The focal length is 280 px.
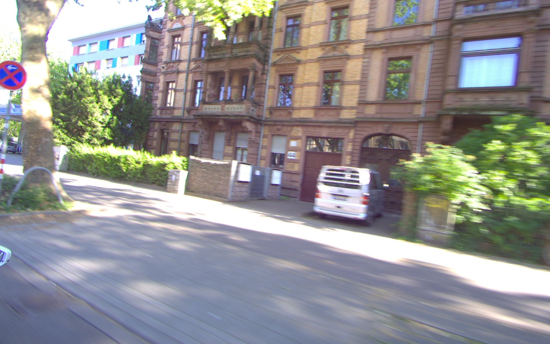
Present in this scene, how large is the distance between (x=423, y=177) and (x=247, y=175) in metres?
7.23

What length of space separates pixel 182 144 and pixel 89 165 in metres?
6.40

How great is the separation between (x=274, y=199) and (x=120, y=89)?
12.4 m

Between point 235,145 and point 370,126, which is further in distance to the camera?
point 235,145

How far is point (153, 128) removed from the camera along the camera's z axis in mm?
22670

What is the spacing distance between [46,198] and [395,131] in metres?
14.0

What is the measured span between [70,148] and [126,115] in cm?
401

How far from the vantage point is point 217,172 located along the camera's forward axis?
12294mm

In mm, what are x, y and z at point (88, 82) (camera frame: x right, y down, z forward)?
(-11588, -5816, 17498)

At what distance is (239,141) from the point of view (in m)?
18.7

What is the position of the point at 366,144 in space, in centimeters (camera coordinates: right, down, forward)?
(524, -196, 1648)

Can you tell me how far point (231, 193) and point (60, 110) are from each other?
13.2 meters

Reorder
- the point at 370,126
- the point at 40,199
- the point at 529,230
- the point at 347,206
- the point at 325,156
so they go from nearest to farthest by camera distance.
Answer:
the point at 40,199, the point at 529,230, the point at 347,206, the point at 370,126, the point at 325,156

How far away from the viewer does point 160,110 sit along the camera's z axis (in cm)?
2236

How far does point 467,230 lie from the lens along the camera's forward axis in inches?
302

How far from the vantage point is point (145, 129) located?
19221 mm

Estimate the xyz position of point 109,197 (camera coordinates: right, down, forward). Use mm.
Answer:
(-5588, 585, 9489)

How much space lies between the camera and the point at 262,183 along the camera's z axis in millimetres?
14412

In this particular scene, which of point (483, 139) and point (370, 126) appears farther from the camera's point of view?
point (370, 126)

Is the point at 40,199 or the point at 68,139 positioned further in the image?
the point at 68,139

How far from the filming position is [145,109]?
20282mm

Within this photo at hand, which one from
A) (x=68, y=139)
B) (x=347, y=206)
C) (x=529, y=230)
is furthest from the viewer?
(x=68, y=139)

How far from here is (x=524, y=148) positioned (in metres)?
7.95
